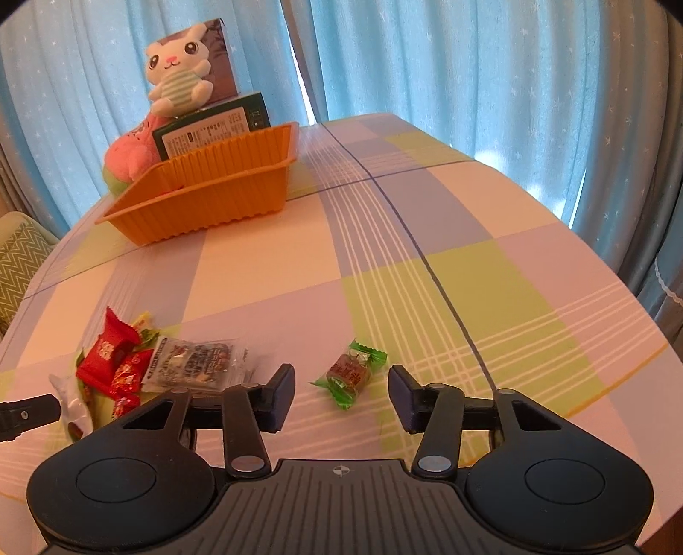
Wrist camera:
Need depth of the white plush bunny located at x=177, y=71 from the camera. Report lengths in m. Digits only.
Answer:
0.392
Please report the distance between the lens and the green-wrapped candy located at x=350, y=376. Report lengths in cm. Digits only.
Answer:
17.8
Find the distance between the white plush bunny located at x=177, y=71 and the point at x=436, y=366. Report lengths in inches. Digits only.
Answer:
22.8
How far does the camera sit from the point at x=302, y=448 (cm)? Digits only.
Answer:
16.4
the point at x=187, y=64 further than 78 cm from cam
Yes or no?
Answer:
No.
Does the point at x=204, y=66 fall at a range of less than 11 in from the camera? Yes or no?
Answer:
No.
